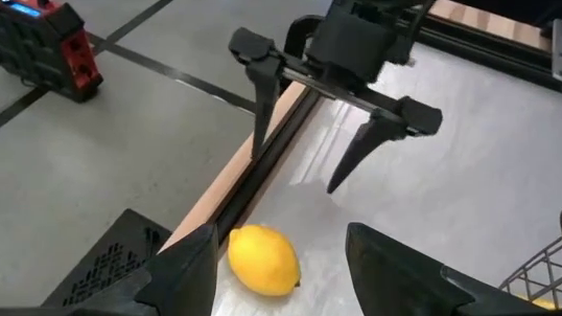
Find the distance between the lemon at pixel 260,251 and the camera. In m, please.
Approx. 0.273 m.

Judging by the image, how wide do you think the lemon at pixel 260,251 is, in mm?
Approx. 56 mm.

